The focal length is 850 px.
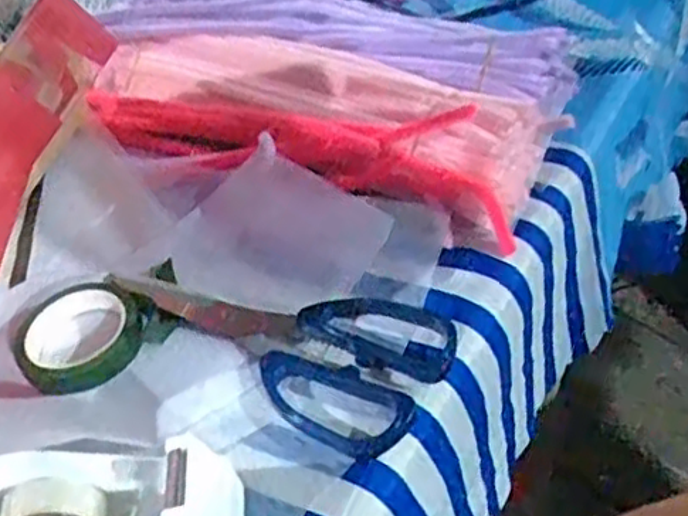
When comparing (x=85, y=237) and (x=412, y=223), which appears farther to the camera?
(x=85, y=237)

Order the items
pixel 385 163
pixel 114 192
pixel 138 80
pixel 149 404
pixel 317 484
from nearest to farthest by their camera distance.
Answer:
pixel 317 484 → pixel 149 404 → pixel 385 163 → pixel 114 192 → pixel 138 80

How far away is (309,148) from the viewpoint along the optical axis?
1.445ft

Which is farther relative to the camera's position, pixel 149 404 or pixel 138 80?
pixel 138 80

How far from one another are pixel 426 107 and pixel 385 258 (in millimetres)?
86

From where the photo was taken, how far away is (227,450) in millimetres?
348

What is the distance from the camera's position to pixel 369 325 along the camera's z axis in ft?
1.267

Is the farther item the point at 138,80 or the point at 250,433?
the point at 138,80

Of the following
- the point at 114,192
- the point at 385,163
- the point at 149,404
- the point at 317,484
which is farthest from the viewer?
the point at 114,192

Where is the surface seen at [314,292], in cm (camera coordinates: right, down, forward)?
(-1.4, 1.6, 40.3)

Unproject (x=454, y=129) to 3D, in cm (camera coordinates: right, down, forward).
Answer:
(5.4, -6.3, 41.3)

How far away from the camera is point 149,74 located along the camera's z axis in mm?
516

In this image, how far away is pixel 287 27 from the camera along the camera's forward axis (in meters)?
0.507

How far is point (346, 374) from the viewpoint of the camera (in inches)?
14.37

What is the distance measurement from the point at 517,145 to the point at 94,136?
0.239 m

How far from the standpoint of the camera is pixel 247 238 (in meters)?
0.423

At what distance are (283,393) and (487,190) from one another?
0.139m

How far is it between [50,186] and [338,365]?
209 millimetres

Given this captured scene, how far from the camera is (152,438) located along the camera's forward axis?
0.355 meters

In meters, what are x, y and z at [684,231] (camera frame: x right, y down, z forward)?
(0.315, -0.024, 0.780)

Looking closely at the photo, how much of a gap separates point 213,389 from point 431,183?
144 mm

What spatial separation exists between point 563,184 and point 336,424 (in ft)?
0.619

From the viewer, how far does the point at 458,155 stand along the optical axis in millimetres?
412
